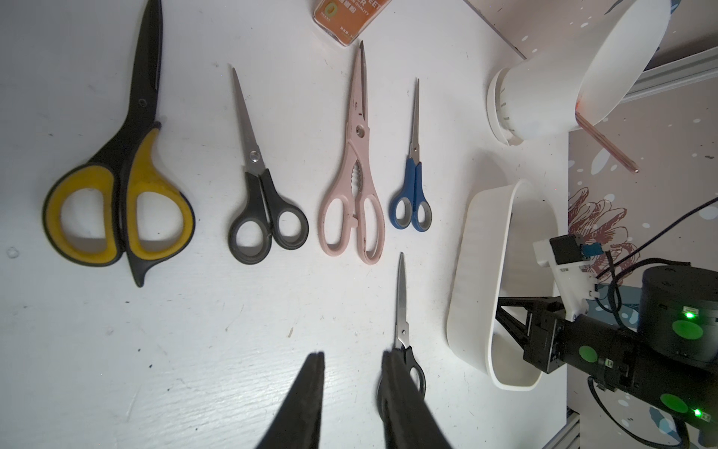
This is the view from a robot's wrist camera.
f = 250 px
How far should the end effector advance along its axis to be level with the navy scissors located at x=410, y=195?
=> 0.207 m
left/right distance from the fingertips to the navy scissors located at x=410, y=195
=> 0.064 m to the right
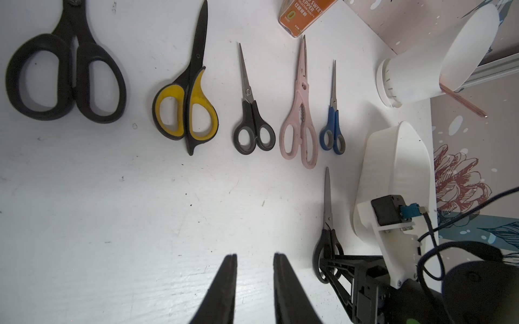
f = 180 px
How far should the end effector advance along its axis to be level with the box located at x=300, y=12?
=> 0.262 m
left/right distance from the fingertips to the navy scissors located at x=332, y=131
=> 0.136 m to the right
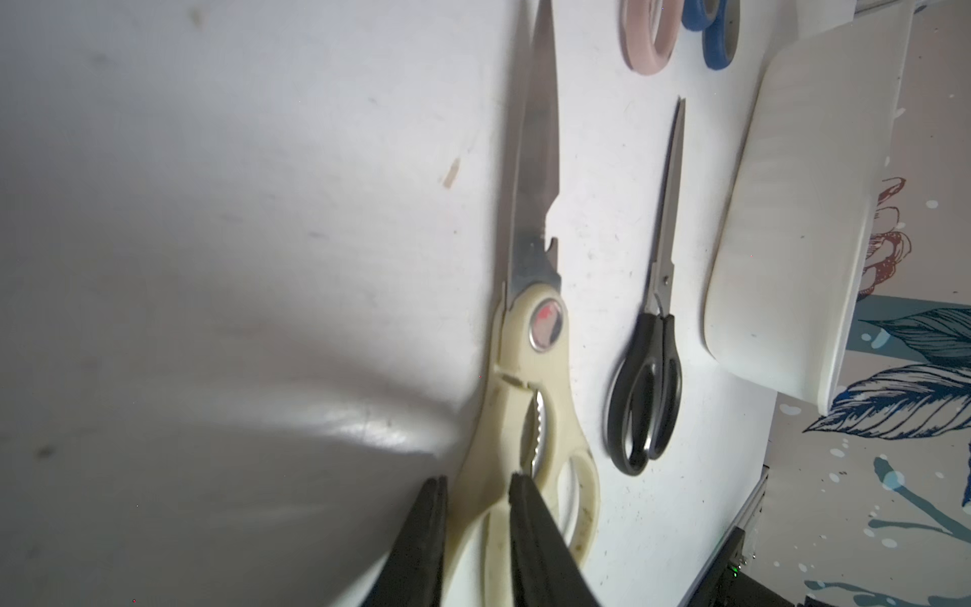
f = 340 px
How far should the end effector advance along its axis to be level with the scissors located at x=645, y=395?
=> 0.068 m
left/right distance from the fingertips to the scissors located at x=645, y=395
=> 0.083 m to the right
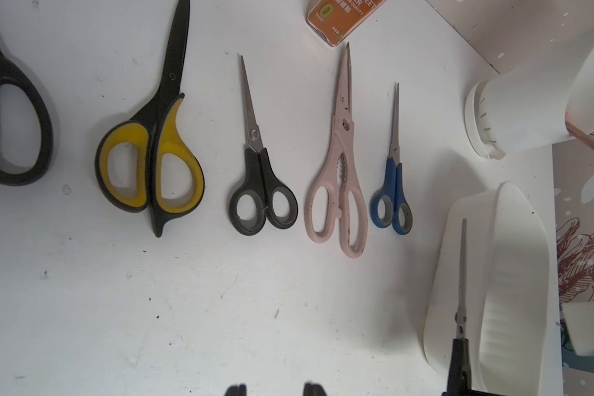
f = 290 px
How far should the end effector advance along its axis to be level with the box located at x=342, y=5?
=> 0.252 m
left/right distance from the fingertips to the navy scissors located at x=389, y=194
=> 0.126 m to the right
